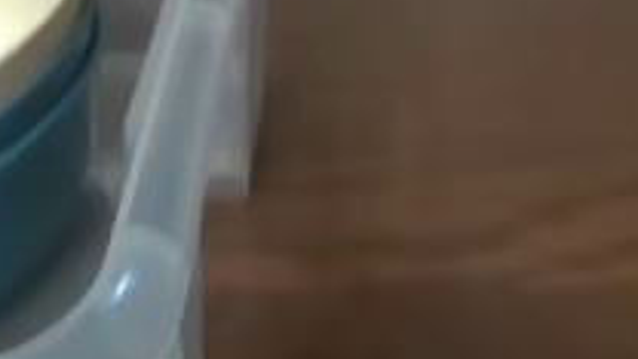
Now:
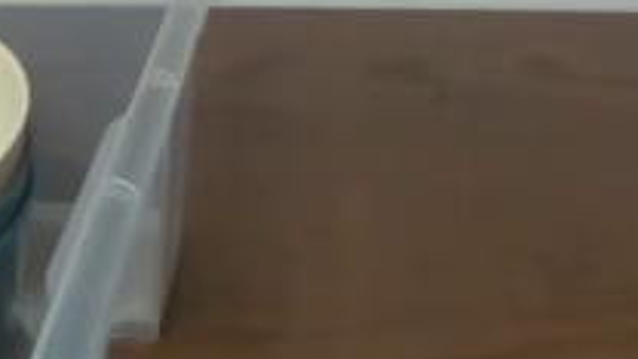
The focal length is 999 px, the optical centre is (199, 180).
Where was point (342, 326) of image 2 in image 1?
[449, 166]
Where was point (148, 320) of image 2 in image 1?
[237, 173]
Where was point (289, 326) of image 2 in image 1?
[391, 170]
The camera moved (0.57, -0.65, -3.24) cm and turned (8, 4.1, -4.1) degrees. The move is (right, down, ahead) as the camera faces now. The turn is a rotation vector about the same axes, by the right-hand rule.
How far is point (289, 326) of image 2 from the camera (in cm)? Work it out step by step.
In image 1: (391, 170)
Lens distortion: small
Without the rotation = (391, 170) rotated by (-8, -4.1, 4.1) degrees = (314, 321)
Parallax in x = 314 - 289 = 25 px
Pixels from centre = 314 - 199 = 115 px
Depth = (focal length · move right - pixels from centre · move ahead) / parallax = (999 · 0.57 - 115 · (-3.24)) / 25 = (569.43 - (-372.6)) / 25 = 942.03 / 25 = 37.7 cm
